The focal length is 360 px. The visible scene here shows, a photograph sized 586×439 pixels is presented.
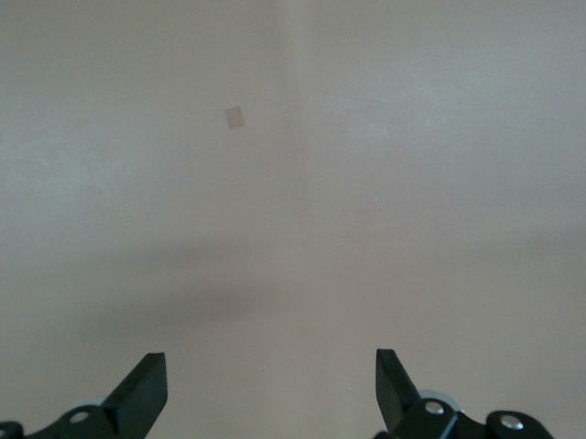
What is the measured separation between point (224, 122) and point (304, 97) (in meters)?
0.122

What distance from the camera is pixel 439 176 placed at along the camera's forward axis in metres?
0.536

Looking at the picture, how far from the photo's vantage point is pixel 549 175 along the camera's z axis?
53.6 cm

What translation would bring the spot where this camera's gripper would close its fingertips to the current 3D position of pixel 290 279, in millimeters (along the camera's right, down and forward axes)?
(2, 26, 395)

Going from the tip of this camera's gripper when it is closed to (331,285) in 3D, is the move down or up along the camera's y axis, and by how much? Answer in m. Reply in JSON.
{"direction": "down", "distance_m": 0.036}

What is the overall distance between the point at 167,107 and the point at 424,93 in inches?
14.82

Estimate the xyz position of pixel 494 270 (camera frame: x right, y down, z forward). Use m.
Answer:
(0.316, 0.074, 0.560)

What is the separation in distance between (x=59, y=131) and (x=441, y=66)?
56.7 cm

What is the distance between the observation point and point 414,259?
55.6cm

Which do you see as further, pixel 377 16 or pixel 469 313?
pixel 469 313

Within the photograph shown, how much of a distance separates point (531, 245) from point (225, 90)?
1.726 feet

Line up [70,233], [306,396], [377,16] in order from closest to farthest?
[377,16] → [70,233] → [306,396]

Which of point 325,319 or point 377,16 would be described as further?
point 325,319

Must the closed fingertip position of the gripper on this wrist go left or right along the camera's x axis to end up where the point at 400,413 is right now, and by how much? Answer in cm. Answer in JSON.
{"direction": "right", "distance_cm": 4.5}

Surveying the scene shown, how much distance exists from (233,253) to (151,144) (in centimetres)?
20.5

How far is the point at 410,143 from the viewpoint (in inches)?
20.76

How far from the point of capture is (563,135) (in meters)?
0.527

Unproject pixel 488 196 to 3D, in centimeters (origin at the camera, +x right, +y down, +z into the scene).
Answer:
(29.5, -4.2, 54.1)

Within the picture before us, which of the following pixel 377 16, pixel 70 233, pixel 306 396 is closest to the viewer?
pixel 377 16

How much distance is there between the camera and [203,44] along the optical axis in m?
0.502

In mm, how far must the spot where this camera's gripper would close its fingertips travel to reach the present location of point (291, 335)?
427

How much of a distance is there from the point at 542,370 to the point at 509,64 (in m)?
0.495

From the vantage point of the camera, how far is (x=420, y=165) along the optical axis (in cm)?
53.2

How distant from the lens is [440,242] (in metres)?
0.552

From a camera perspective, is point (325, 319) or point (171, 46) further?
point (325, 319)

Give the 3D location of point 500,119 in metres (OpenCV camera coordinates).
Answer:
(0.304, -0.155, 0.523)

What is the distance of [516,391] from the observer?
59.4 cm
